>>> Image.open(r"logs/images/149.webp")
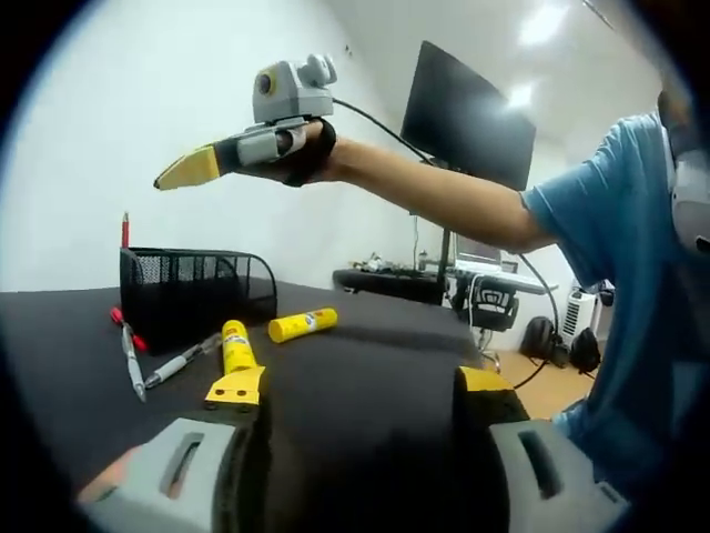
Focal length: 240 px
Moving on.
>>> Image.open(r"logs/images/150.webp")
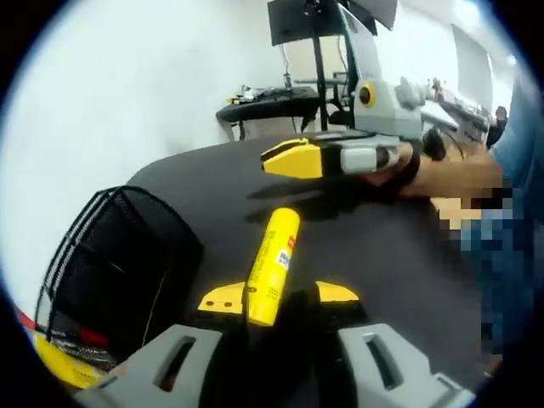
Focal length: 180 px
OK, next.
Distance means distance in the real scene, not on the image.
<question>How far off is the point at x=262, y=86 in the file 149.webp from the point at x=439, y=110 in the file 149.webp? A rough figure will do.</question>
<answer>544 mm.</answer>
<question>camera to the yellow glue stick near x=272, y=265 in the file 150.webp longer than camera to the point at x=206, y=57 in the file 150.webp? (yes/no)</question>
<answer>No.</answer>
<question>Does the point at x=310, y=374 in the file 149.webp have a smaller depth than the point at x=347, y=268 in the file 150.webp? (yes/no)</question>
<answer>No.</answer>
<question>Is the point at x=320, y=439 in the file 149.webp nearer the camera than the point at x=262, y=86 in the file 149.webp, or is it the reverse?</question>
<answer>The point at x=320, y=439 in the file 149.webp.</answer>
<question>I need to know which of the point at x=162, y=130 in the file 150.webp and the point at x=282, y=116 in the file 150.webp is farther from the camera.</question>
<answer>The point at x=282, y=116 in the file 150.webp.</answer>
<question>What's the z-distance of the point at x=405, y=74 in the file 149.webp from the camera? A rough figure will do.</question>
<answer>1486 mm.</answer>
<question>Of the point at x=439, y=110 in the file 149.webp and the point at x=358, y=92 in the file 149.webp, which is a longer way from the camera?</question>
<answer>The point at x=358, y=92 in the file 149.webp.</answer>
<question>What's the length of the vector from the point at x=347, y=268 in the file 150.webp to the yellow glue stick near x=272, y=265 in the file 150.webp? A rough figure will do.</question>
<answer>76 mm.</answer>
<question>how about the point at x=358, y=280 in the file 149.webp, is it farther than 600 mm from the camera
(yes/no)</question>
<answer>Yes.</answer>
